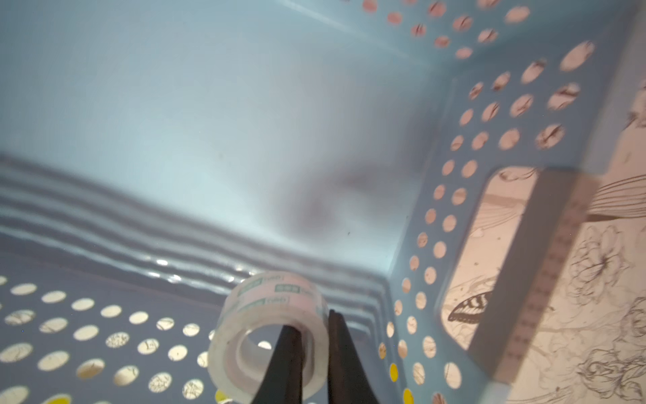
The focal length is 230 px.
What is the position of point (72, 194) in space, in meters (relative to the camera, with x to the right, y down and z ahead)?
(-0.151, -0.003, 0.139)

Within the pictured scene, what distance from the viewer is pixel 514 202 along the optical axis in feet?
0.571

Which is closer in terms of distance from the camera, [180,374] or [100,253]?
[180,374]

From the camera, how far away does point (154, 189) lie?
0.143 meters

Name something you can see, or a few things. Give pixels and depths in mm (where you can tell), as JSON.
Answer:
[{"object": "colourless transparent tape roll", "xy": [265, 296]}, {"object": "basket floor", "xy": [209, 122], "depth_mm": 140}]

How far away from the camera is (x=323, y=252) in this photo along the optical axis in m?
0.160

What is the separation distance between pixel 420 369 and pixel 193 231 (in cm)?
15.7

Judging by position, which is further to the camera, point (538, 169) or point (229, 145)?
point (229, 145)

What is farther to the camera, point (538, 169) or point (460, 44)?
point (460, 44)

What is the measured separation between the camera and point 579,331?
0.196m

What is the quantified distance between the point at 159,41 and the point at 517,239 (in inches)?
8.12

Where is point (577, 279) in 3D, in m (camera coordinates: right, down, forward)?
(0.218, 0.063, 0.189)

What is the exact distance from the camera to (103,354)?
0.111 meters

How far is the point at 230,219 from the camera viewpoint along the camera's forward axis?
15.0cm

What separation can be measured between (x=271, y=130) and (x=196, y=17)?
0.072 meters

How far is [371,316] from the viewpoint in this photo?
0.172 m

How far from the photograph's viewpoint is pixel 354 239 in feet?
0.529

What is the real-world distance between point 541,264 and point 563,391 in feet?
0.747
